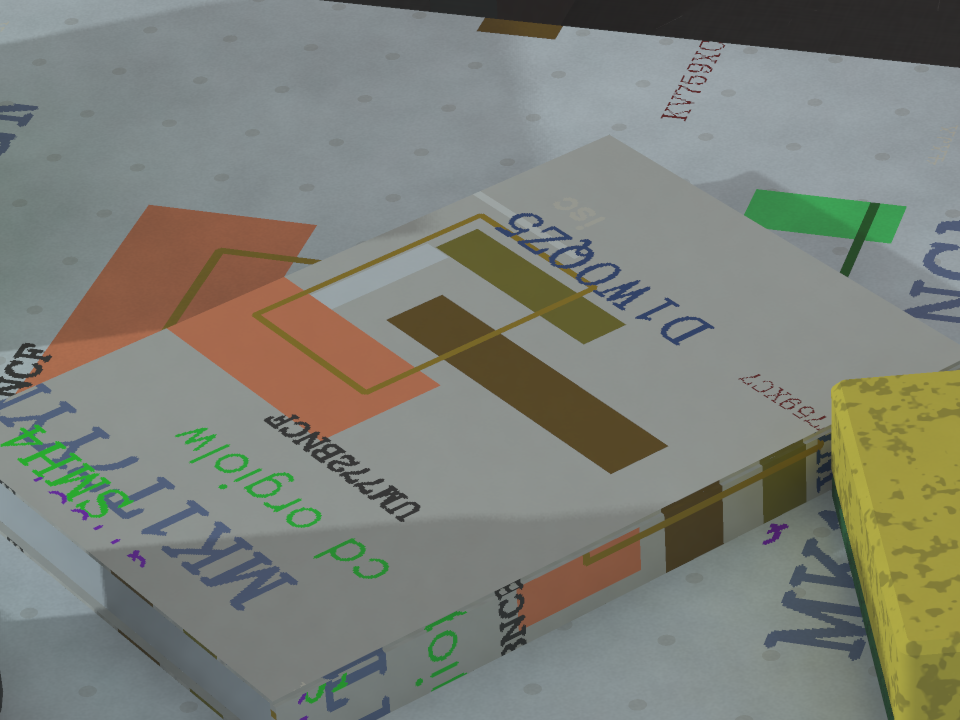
Looking at this photo, would you say the point at (243, 468) is nearer to the camera than the point at (562, 129)?
=> yes
How far is the point at (243, 468) away from the point at (443, 229) (meters)?
=> 0.104
Is the camera more than 2 metres away from the point at (341, 353)?
=> no
distance from camera to the point at (492, 326) (meters)?
=> 0.962
Estimate the camera's range to the point at (50, 480). Measure in meters.
=> 0.920
Find the distance between the point at (492, 326) and the point at (562, 129). Measure in meters.
=> 0.118
Report the depth value at the point at (5, 513). Measure in meters.
=> 0.931
